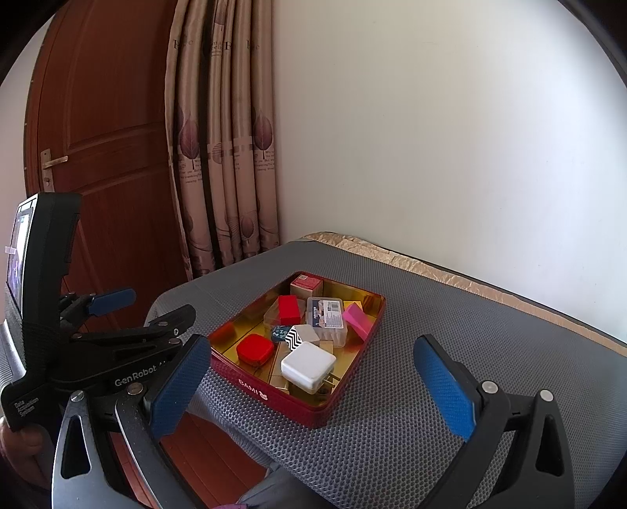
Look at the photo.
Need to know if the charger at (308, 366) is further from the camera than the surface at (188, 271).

Nope.

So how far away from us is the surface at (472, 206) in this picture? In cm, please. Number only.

49.0

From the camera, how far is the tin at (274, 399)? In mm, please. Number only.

236

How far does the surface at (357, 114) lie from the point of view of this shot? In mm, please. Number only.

586

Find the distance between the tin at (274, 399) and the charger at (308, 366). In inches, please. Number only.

2.2

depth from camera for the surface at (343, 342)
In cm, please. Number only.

33.6

